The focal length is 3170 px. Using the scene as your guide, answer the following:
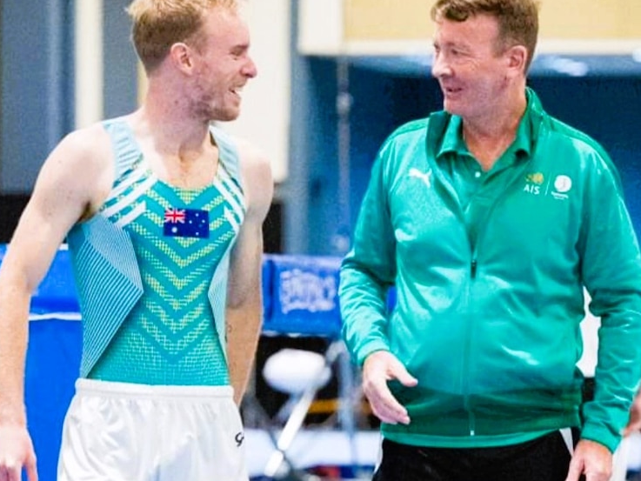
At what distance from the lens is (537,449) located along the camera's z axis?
5.33 metres

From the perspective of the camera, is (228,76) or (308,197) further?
(308,197)

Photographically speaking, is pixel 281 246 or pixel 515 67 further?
pixel 281 246

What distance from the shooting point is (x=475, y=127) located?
5503 millimetres

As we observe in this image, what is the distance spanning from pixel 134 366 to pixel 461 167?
2.20 feet

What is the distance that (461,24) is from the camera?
5.34m

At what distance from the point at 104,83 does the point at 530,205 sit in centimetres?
1313

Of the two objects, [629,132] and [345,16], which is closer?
[345,16]

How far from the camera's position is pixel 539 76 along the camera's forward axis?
90.7ft

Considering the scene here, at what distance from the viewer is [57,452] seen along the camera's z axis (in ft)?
26.1

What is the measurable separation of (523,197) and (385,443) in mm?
503

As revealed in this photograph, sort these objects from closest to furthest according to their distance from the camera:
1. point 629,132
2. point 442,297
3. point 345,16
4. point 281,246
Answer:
point 442,297, point 281,246, point 345,16, point 629,132

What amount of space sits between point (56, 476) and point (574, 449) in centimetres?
284

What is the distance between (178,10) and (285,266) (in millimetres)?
4936

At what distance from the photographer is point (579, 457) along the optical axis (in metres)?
5.21

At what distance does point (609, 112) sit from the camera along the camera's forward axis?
28581 mm

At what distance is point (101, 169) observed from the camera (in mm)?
5565

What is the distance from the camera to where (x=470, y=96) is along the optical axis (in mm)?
5382

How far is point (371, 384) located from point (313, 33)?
1740cm

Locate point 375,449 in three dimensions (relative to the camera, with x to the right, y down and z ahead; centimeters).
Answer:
(31, 117, 1771)

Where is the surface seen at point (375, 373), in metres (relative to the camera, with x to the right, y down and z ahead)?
(0.09, 0.22, 5.17)

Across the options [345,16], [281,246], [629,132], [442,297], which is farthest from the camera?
[629,132]

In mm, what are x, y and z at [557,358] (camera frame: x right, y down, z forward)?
(398, 198, 5313)
